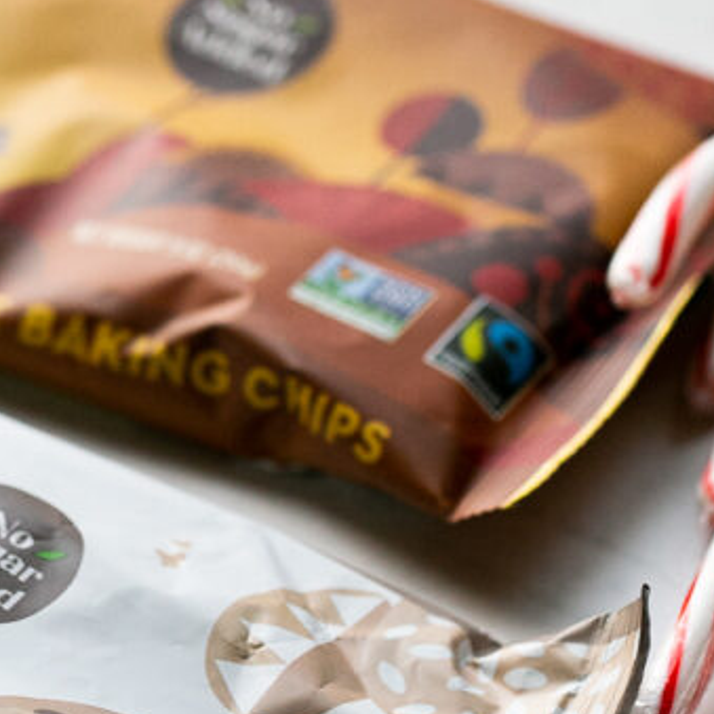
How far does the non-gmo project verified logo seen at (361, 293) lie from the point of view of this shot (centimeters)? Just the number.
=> 48.8
